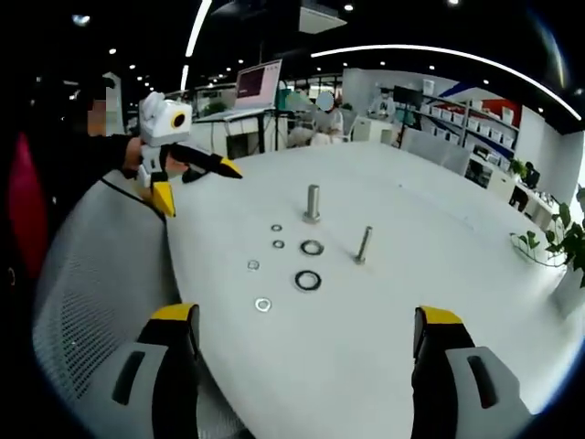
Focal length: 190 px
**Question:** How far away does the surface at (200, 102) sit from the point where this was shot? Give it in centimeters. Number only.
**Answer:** 342.2

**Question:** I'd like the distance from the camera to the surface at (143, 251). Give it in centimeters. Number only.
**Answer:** 25.5

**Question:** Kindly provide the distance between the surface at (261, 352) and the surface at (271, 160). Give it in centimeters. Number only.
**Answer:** 60.3

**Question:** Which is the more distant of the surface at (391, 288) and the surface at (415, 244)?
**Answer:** surface at (415, 244)

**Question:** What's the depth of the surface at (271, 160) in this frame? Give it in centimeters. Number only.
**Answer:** 64.7

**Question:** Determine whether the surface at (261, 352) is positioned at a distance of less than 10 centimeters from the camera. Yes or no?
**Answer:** No.

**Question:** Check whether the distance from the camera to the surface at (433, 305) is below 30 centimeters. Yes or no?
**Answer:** Yes.

